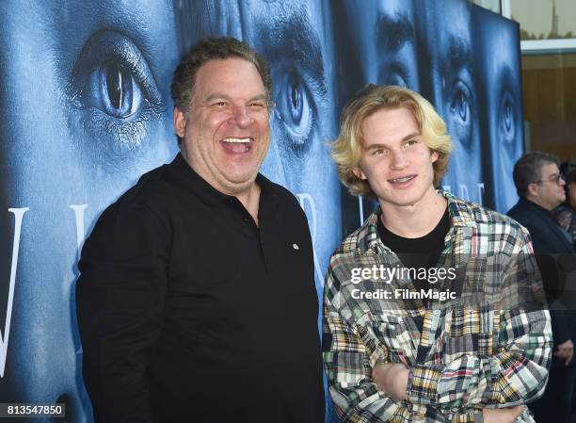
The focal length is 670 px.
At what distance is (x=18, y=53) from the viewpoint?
187 centimetres

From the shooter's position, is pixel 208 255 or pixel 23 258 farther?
pixel 23 258

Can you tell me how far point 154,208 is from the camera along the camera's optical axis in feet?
4.92

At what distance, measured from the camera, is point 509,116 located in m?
4.00

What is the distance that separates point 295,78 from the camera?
2.57 meters

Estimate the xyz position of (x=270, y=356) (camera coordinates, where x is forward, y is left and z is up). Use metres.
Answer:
(1.59, 0.04, -0.34)

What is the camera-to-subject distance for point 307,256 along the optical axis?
180 cm

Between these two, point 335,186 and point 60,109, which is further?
point 335,186

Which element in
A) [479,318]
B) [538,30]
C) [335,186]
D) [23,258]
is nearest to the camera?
[479,318]

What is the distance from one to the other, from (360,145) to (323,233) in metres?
0.96

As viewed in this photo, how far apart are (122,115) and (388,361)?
3.63 feet

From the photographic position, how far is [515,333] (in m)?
1.49

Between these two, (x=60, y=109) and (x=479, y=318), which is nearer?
(x=479, y=318)

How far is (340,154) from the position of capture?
177 cm

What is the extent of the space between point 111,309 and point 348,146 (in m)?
0.72

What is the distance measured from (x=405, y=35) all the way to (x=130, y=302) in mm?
2092

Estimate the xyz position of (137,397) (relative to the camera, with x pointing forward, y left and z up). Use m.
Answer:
(1.46, 0.33, -0.40)

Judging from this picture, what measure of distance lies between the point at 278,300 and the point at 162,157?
0.77 meters

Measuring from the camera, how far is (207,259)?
154 cm

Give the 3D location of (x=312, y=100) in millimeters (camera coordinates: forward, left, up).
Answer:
(2627, -94, 435)

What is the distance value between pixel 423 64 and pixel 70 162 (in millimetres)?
1824

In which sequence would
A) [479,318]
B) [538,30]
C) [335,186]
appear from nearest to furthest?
[479,318], [335,186], [538,30]

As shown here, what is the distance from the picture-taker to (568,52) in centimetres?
426
